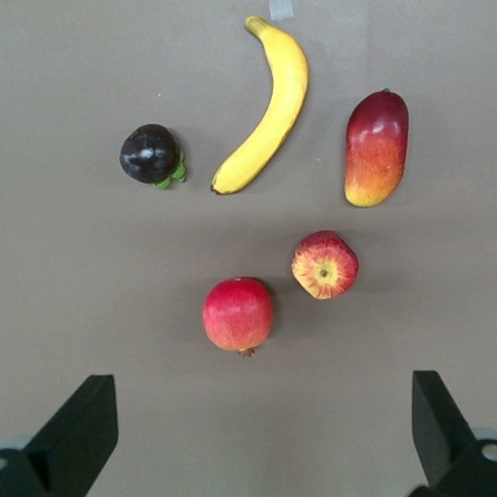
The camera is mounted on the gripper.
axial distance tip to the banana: 364 millimetres
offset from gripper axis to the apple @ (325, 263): right: 37 millimetres, down: 39 millimetres
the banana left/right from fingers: left: 46 millimetres
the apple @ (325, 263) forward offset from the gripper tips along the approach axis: 348 millimetres
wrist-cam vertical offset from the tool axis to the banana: up: 63 millimetres
